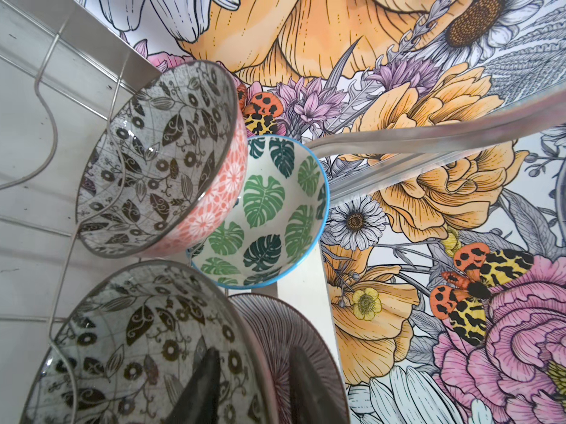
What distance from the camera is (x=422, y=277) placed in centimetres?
46.9

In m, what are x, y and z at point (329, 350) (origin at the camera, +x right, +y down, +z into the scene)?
(0.023, 0.068, 0.124)

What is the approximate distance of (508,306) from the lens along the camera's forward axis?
15.80 inches

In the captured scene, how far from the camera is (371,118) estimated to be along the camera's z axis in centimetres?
42.7

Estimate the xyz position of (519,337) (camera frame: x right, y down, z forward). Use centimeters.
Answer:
(34.4, 17.5, 38.5)

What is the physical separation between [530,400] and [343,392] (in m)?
0.431

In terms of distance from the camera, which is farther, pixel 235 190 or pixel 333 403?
pixel 235 190

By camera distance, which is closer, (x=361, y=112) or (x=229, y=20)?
(x=229, y=20)

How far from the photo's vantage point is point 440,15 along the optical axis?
305 mm

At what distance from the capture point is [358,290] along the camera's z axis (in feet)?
1.713

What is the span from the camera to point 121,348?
4.56 inches

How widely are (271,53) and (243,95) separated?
6.6cm

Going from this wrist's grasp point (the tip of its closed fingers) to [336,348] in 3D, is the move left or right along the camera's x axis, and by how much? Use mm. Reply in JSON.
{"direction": "right", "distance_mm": 105}

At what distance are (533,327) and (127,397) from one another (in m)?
0.521

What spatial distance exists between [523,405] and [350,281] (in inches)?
11.00

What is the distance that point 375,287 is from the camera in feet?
1.658

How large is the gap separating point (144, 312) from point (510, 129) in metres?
0.234

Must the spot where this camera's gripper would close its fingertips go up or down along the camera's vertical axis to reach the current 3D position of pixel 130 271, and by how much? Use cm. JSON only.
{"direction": "up", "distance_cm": 3.0}

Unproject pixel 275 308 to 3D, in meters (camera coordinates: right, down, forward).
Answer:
(-0.005, 0.056, 0.144)

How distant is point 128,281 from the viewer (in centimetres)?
10.3

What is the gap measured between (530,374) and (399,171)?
35.0cm

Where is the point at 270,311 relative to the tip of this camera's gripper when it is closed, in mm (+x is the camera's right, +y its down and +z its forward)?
(4, 4, 55)

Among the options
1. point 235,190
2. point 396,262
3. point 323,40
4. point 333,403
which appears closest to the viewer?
point 333,403

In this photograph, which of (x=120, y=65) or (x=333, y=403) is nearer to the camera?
(x=333, y=403)

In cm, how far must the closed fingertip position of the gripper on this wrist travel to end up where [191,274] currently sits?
4.0

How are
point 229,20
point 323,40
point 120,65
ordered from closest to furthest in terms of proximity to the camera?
1. point 120,65
2. point 229,20
3. point 323,40

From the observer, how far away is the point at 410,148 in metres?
0.196
